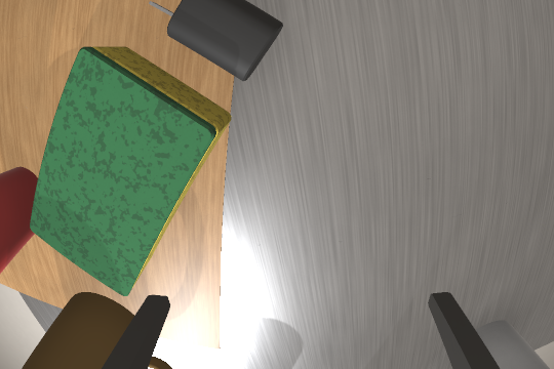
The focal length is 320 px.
| end effector move to the charger (L/R, U/D, F/B) | left: 3.1 centimeters, up: 8.4 centimeters, forward: 6.2 centimeters |
| sideways alignment to the sponge | left: 7.6 centimeters |
| approach-axis distance from fingertips to the sponge | 4.3 centimeters |
| vertical aim offset for the surface at <12, 15>, gripper frame | up: 12.3 centimeters |
| lateral and vertical end effector move to the surface at <89, 216> | left: 10.1 centimeters, up: 0.6 centimeters |
| fingertip line-up move for the surface at <387, 125> | right: 4.6 centimeters, up: 3.9 centimeters |
| distance from camera to the surface at <89, 216> | 13.1 centimeters |
